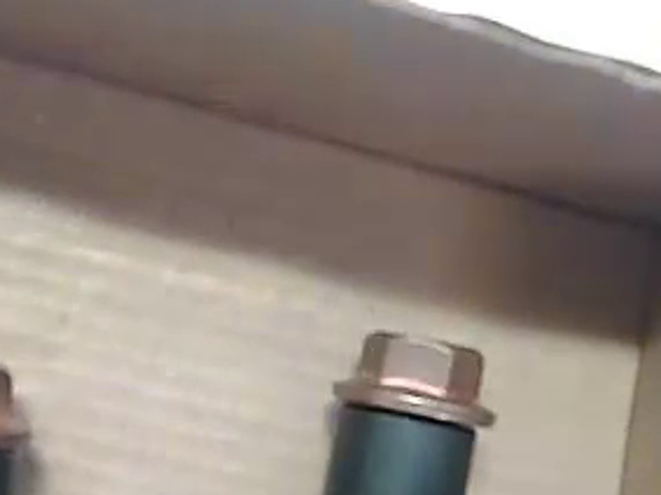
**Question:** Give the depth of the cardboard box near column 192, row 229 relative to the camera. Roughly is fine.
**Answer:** about 0.14 metres

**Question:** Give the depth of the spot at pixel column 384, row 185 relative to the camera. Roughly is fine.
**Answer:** about 0.15 metres

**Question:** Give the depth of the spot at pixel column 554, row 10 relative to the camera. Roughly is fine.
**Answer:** about 0.11 metres

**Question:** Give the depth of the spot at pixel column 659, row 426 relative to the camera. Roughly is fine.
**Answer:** about 0.15 metres

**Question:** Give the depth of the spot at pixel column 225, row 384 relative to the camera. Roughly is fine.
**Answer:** about 0.14 metres

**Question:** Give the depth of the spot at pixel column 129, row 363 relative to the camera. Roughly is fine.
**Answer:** about 0.14 metres

